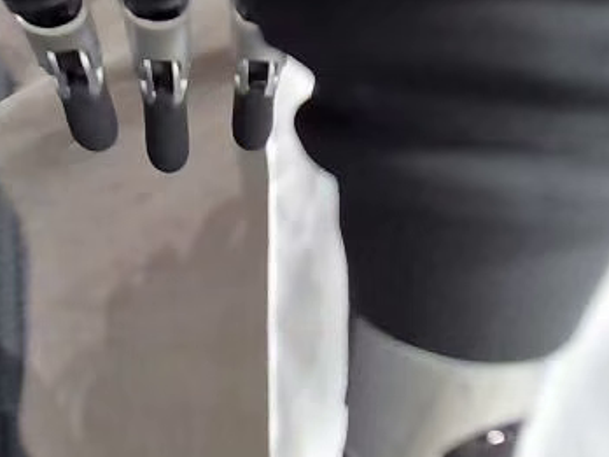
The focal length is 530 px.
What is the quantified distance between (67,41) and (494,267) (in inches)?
4.05

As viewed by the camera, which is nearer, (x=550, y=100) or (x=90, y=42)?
(x=550, y=100)

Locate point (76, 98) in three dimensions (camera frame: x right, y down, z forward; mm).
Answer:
(-63, -36, 139)

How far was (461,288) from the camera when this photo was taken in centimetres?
6.4

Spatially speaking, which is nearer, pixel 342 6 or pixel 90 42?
pixel 342 6

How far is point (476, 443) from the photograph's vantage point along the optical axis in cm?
7.3

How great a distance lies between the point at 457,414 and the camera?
7.1 centimetres

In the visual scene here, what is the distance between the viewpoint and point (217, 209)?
23.6cm

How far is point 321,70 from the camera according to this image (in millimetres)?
62

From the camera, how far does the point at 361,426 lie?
7.8 centimetres

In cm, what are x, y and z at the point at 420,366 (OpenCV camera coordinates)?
(1.4, 1.7, 6.8)

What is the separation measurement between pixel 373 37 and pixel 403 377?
41 mm

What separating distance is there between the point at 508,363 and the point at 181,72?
112mm

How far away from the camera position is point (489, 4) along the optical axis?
0.052m

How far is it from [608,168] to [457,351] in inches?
1.02

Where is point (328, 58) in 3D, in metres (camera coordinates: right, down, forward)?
(0.002, -0.019, 0.060)

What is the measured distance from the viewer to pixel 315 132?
0.066 metres

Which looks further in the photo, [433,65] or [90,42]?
[90,42]

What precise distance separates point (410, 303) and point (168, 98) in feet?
0.357

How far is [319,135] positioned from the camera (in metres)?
0.066
